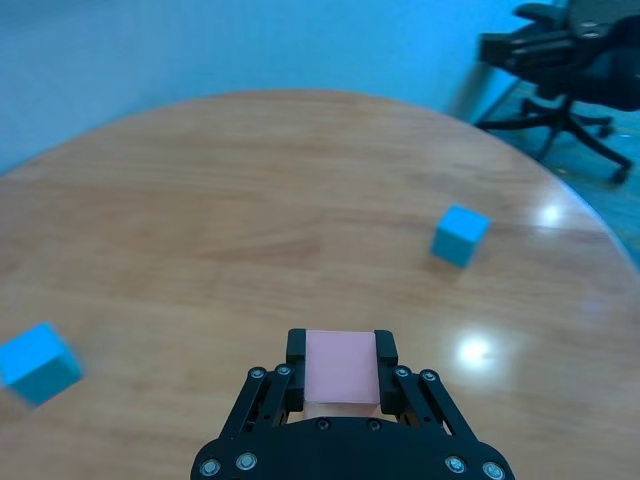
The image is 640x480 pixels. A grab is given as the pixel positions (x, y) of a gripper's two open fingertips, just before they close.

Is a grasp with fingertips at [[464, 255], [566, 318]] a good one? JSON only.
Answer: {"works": false, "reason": "finger_hits_object"}

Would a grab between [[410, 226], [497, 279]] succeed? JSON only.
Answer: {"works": true}

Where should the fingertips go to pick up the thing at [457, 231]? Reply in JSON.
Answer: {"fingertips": [[426, 229], [490, 258]]}

